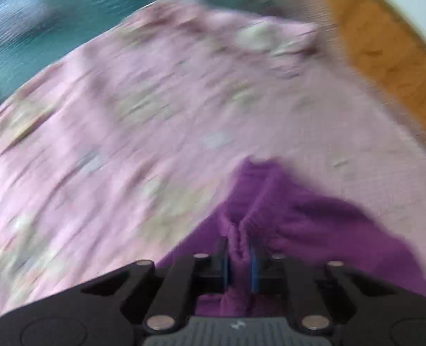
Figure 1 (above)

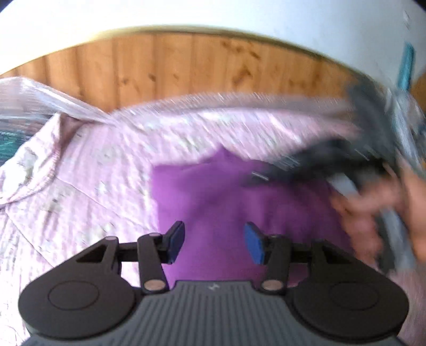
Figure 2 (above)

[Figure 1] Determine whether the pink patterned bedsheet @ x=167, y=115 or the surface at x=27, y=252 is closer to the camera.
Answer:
The surface at x=27, y=252.
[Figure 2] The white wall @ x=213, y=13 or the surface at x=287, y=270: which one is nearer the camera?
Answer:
The surface at x=287, y=270.
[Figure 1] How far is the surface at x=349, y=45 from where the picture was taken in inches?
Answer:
19.6 inches.
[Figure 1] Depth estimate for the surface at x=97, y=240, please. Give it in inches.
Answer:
6.7 inches.
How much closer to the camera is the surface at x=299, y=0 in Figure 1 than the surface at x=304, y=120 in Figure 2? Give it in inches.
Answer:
3.8 inches.
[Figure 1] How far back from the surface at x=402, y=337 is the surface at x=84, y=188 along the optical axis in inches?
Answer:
5.6 inches.
